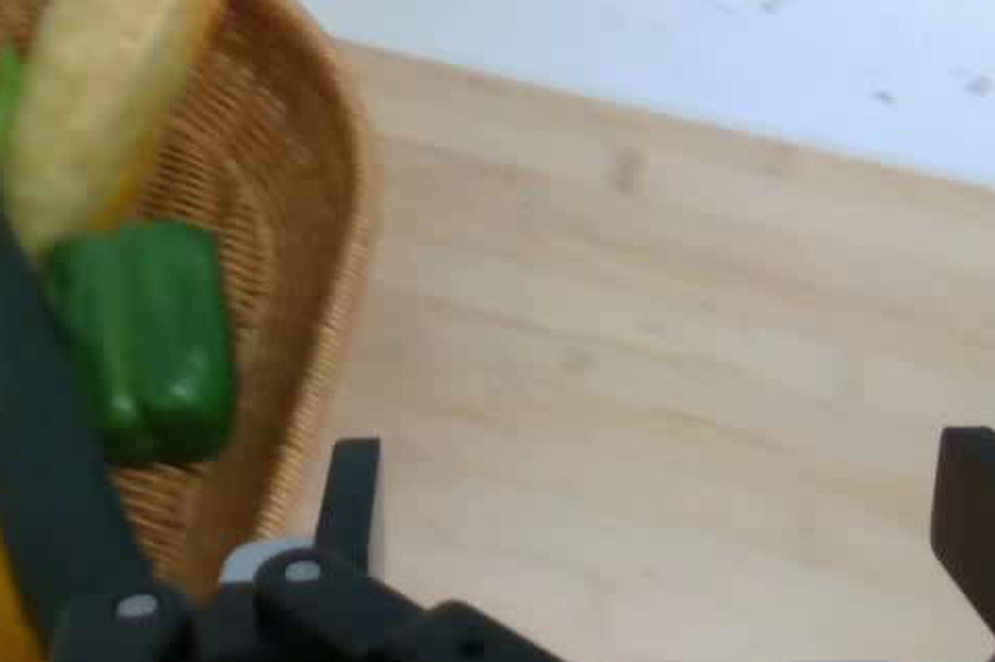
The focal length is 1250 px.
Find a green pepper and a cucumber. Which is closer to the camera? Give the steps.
Green pepper: at (135, 288), depth ≈ 43.5 cm
Cucumber: at (21, 406), depth ≈ 38.7 cm
Compare the depths: 38.7 < 43.5
Closer: cucumber
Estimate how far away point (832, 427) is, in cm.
49.9
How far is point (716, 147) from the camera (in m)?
0.56
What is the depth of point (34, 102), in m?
0.46
